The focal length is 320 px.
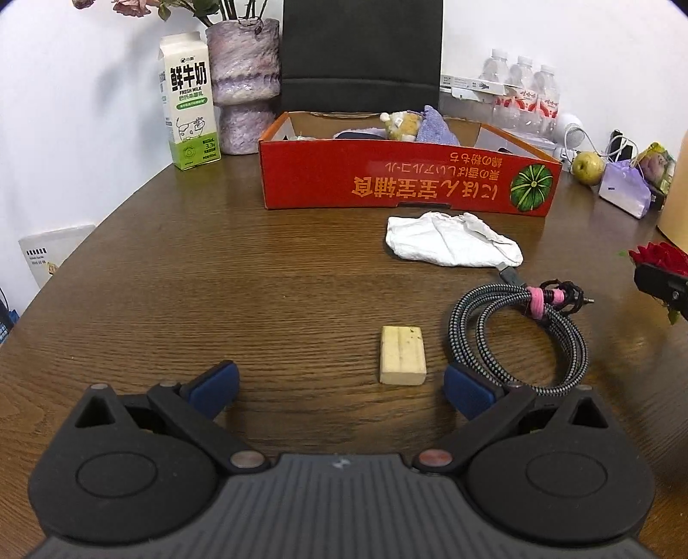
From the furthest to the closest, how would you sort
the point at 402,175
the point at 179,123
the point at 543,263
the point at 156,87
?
1. the point at 156,87
2. the point at 179,123
3. the point at 402,175
4. the point at 543,263

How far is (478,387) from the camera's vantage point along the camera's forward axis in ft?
0.350

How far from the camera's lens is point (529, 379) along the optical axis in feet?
0.492

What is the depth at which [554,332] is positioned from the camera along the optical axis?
17.0 centimetres

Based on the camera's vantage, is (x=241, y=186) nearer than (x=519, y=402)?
No

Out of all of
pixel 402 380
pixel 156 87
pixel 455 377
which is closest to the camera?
pixel 455 377

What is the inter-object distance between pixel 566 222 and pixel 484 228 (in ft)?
0.568

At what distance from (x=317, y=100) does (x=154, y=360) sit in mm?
446

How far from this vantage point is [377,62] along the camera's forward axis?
0.412 metres

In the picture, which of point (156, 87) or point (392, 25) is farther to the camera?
point (156, 87)

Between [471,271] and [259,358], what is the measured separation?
163 millimetres

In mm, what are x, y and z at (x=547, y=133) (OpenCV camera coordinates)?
(436, -324, 524)

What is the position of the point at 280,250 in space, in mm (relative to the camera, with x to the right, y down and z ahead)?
(-49, -28, 251)

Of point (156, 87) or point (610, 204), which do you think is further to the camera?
point (156, 87)

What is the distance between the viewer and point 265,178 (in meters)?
0.285

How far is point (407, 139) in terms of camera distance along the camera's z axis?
354 mm

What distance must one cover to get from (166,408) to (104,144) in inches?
30.56

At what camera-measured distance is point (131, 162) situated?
0.579 metres

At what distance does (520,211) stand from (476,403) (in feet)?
0.949

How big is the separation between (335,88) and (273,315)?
0.410 meters

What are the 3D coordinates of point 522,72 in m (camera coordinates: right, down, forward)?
(0.367, -0.434, 0.469)

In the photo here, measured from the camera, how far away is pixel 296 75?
16.60 inches

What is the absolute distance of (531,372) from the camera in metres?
0.154
